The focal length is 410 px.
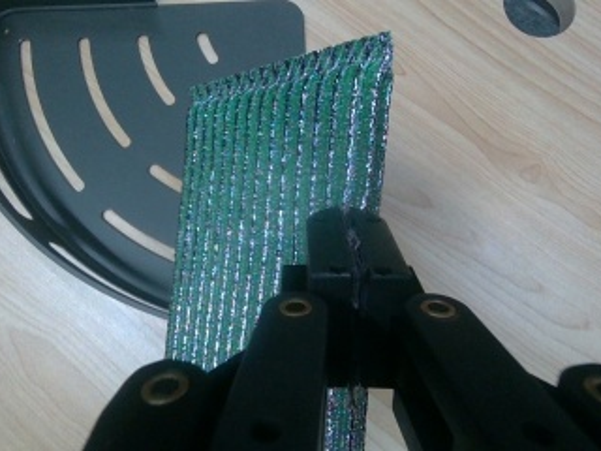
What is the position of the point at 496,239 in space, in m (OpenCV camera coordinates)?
(0.122, 0.009, 0.254)

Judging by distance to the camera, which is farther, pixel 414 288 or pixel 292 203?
pixel 292 203

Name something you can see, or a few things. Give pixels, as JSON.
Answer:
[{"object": "black fan-shaped tray", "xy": [17, 205]}]

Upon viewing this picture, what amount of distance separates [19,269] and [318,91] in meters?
0.233

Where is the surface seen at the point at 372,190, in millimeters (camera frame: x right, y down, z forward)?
(19, -9, 109)

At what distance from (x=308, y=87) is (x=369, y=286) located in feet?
0.226

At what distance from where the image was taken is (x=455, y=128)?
10.48 inches

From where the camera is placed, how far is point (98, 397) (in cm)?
23.8

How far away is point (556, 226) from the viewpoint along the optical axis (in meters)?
0.255

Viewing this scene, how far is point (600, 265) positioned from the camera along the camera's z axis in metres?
0.251

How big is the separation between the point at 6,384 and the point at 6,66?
205mm

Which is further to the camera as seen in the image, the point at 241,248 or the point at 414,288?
the point at 241,248

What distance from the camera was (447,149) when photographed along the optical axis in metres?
0.264

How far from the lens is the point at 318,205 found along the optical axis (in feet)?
0.397

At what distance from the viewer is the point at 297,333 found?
0.219 feet

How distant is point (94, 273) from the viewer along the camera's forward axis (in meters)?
0.237

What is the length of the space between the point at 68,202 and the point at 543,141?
30.8 cm

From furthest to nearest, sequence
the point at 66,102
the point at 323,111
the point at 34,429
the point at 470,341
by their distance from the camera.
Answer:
the point at 66,102
the point at 34,429
the point at 323,111
the point at 470,341
